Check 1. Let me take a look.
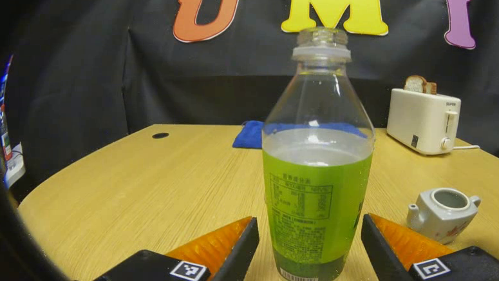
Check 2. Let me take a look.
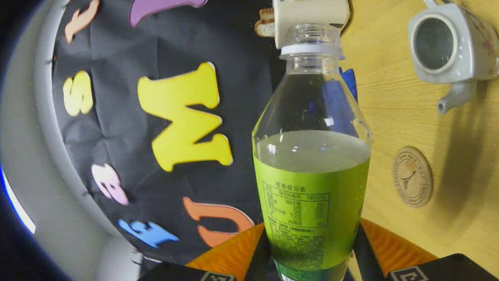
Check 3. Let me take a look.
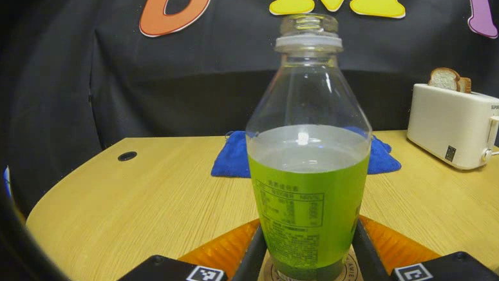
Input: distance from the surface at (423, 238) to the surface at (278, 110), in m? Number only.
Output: 0.210
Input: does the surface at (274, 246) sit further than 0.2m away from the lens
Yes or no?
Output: no
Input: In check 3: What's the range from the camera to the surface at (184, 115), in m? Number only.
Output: 0.522
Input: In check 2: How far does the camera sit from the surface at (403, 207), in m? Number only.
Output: 0.275
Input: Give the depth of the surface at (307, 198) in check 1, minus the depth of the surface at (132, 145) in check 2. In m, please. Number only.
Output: -0.561
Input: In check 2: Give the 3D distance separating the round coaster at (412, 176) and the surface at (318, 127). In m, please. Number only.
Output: 0.289
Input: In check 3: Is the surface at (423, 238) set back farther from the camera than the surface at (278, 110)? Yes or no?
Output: yes
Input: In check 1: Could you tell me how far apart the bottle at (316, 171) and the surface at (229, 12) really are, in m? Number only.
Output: 0.689
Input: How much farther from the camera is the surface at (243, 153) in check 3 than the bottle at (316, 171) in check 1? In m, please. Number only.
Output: 0.314
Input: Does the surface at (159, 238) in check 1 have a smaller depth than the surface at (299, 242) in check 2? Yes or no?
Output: no
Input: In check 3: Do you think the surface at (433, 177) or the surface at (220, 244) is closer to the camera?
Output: surface at (220, 244)
